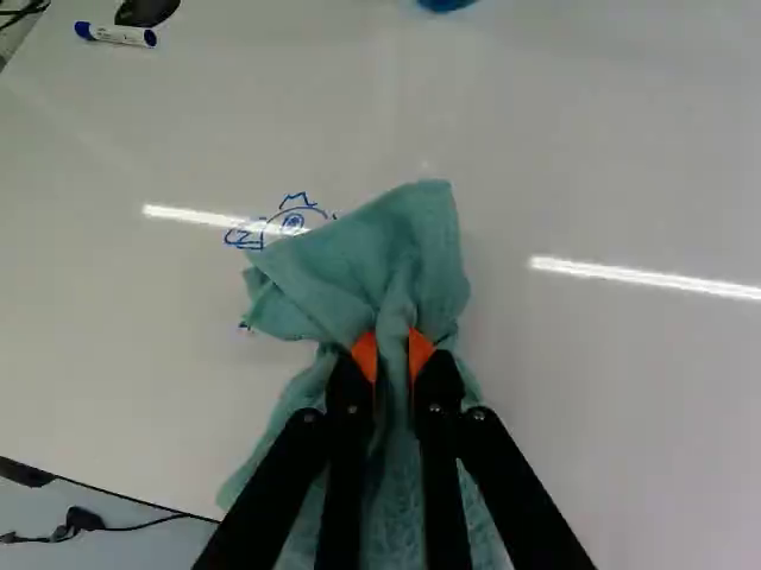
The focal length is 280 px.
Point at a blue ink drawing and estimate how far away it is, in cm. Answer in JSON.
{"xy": [297, 216], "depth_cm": 24.3}
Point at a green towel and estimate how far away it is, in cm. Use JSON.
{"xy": [382, 267], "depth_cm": 17.9}
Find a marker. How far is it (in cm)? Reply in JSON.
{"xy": [117, 35], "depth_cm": 31.1}
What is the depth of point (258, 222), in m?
0.24
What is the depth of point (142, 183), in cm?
26.4
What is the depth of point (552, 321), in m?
0.20
